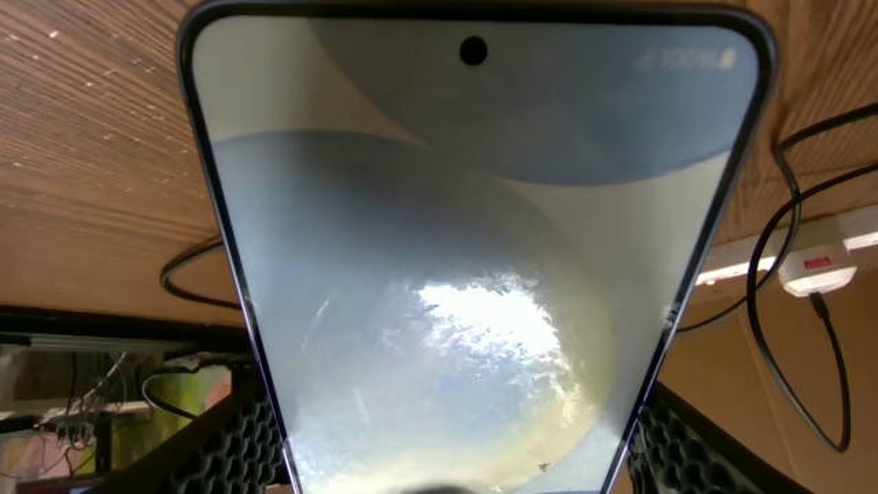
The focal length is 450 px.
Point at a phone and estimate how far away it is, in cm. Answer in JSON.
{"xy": [471, 157], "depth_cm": 6.4}
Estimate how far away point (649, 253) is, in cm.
7.0
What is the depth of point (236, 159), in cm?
6.4
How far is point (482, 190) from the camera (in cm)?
6.6
